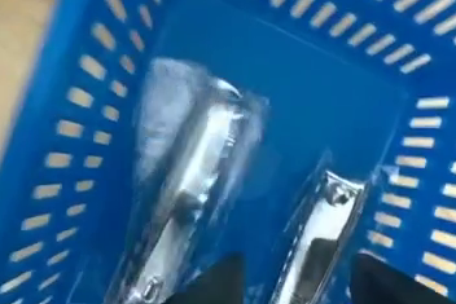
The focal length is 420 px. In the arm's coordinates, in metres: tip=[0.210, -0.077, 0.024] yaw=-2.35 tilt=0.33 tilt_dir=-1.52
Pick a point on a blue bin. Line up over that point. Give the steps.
Blue bin: at (51, 194)
Where the gripper would land: (274, 239)
Gap right in the picture ≈ -0.060 m
Gap up in the picture ≈ 0.021 m
Picture right, in the arm's axes = (cos(yaw), sin(yaw)) = (cos(-2.35), sin(-2.35)) = (-0.703, -0.711)
Picture up, in the arm's axes = (-sin(yaw), cos(yaw)) = (0.711, -0.703)
Move = gap right * picture right + gap up * picture up = -0.060 * (-0.703, -0.711) + 0.021 * (0.711, -0.703) = (0.057, 0.028) m
New position = tip + move = (0.210, -0.077) + (0.057, 0.028) = (0.267, -0.049) m
Length of the move = sqrt(0.057^2 + 0.028^2) = 0.064 m
Lined up before the move (within 0.02 m)? 0.064 >= 0.02, so no
